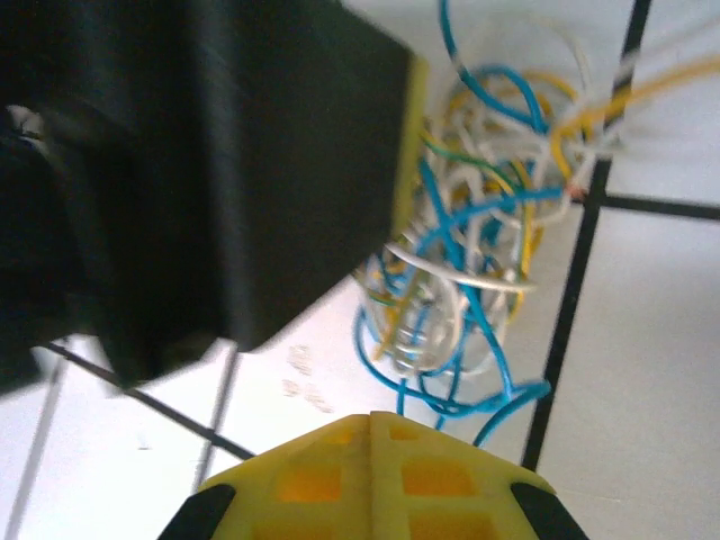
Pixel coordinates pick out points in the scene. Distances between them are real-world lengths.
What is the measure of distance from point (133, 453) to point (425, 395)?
124 mm

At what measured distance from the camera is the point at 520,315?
11.5cm

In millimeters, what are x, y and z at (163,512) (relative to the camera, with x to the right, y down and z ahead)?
(-71, 86, 160)

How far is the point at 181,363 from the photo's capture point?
76 mm

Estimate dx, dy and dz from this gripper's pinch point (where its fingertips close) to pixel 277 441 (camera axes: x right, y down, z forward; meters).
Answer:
(-0.029, 0.019, 0.049)

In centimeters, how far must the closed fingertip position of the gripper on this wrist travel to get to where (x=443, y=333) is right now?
3.4

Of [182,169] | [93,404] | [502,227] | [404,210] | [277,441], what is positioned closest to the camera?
[182,169]

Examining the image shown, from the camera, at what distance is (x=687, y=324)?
9.8cm

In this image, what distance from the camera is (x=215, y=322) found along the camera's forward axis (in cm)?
7.8

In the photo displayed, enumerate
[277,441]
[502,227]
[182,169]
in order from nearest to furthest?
[182,169]
[502,227]
[277,441]

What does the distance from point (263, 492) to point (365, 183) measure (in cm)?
5.1

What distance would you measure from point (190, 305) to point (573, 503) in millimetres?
96

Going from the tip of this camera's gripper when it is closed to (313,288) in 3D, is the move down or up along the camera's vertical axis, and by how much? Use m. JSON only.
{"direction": "up", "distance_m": 0.032}

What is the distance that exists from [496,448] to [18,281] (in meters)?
0.106

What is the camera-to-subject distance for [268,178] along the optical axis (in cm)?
6.1

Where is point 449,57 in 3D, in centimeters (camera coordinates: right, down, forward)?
(2.8, -6.7, 13.6)

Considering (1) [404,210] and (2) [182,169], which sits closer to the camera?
(2) [182,169]

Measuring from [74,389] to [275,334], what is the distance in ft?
0.549

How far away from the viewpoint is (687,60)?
106mm

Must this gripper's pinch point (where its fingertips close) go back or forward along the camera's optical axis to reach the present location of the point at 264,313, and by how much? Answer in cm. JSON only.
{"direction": "back", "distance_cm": 1.9}

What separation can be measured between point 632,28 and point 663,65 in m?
0.013

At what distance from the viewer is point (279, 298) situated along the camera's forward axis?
7.4 cm

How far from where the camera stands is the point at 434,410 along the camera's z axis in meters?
0.119

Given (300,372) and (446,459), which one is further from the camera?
(300,372)

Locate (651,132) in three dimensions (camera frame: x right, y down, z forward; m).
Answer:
(0.071, -0.035, 0.107)

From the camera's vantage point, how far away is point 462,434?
116 mm

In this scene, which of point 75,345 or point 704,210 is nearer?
point 704,210
